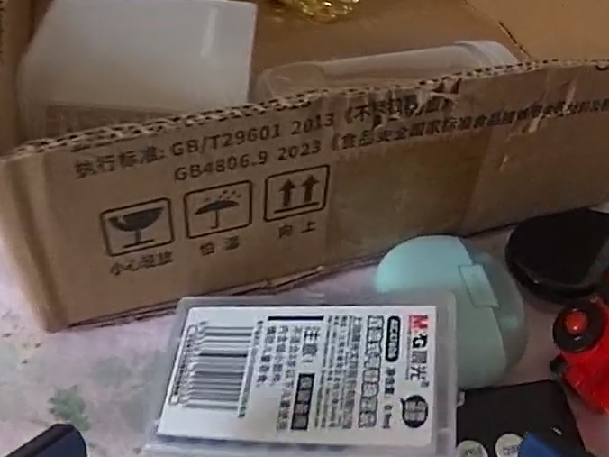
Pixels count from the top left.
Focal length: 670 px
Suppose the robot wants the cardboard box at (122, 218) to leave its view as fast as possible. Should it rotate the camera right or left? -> right
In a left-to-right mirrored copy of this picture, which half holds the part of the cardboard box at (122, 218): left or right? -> right
